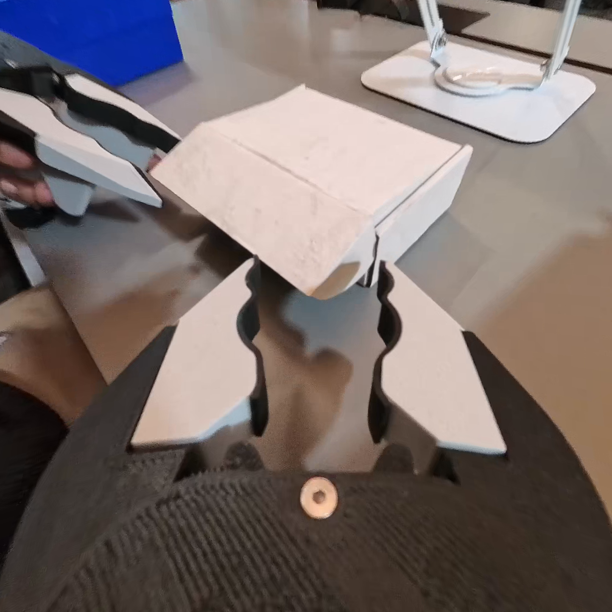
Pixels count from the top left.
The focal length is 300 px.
Q1. I want the depth gap: how far behind point (506, 284) is point (237, 77) in mm?
A1. 193 millimetres

Q2. What's the distance to point (358, 324) from the camera position in mm?
A2. 193 millimetres

Q3. Tell me how far into the scene point (437, 413) sits, measured from the camera. Report lengths in mm.
A3. 68 millimetres

Q4. Tell me if point (591, 137) is nearer to the camera than 100 millimetres.
A4. No

Q5. Find the depth of point (0, 433). Report lengths in mm.
A5. 215 millimetres

Q6. I'd like the distance from the camera to point (462, 167). Report lengths in mm.
A6. 198 millimetres

